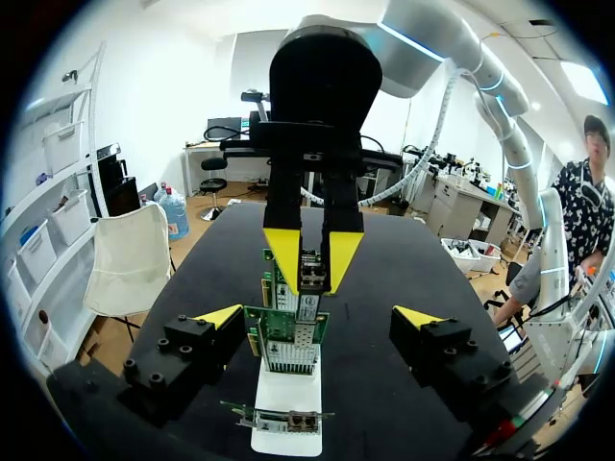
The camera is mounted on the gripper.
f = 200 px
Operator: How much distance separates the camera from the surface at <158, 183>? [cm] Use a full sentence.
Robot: Measured from the camera, the surface at <158, 183> is 180.7 cm away.
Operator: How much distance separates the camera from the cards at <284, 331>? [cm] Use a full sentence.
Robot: Measured from the camera, the cards at <284, 331> is 15.2 cm away.
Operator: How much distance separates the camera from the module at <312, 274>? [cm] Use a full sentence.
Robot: Measured from the camera, the module at <312, 274> is 12.8 cm away.
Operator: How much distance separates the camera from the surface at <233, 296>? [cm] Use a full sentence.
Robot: Measured from the camera, the surface at <233, 296> is 32.1 cm away.
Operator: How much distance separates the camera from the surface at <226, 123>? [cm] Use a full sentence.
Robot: Measured from the camera, the surface at <226, 123> is 251.5 cm away.
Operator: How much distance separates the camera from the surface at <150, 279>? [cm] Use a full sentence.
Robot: Measured from the camera, the surface at <150, 279> is 79.8 cm away.
